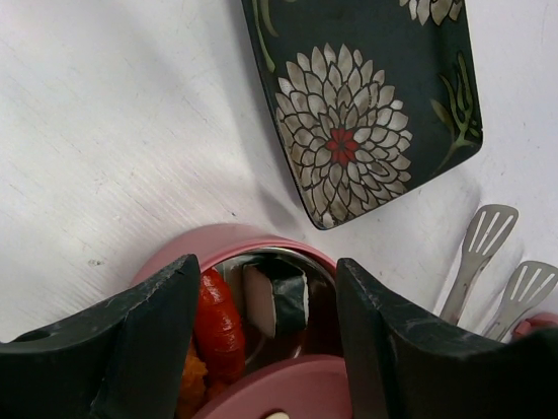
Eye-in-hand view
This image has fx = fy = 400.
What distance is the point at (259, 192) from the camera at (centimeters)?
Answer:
I'd estimate 28.0 cm.
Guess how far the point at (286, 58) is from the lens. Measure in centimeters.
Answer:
Around 26.5 cm.
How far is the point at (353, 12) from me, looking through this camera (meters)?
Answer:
The point at (353, 12) sits about 0.289 m away.
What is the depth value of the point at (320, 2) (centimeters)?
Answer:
About 27.4 cm.
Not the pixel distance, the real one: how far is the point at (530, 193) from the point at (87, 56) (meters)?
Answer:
It's about 0.446 m.
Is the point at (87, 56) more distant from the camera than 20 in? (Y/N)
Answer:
N.
